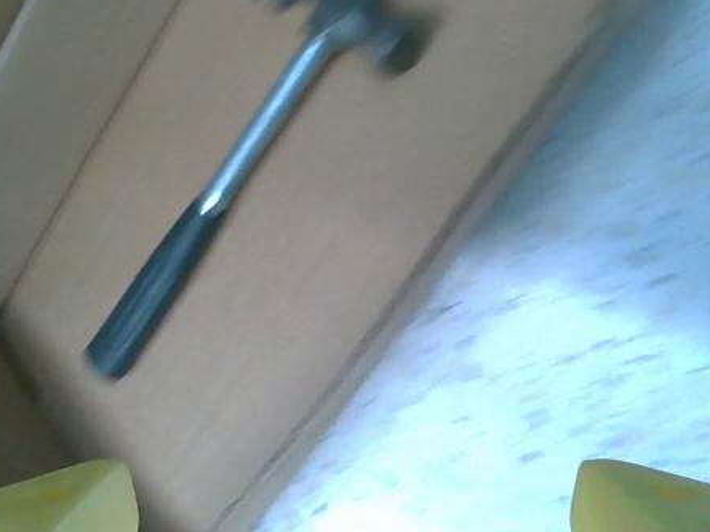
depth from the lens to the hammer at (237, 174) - 9.0 inches
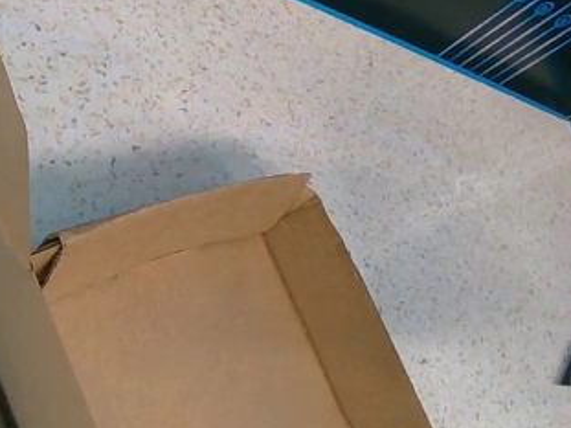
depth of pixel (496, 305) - 22.5 inches
